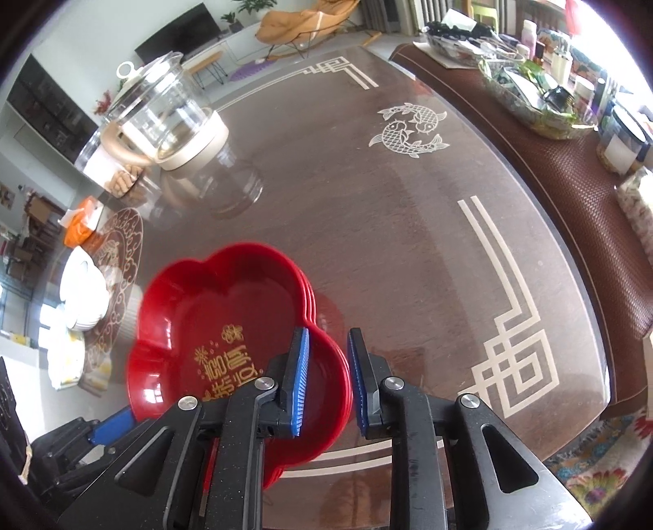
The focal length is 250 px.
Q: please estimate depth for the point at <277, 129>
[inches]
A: 12.1 in
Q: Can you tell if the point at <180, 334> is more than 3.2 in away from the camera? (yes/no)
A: yes
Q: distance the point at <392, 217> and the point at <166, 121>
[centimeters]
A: 37.3 cm
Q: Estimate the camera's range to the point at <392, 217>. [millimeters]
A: 208 mm
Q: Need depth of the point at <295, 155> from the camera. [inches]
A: 10.7 in
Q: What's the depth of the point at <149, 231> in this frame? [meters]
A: 0.315 m
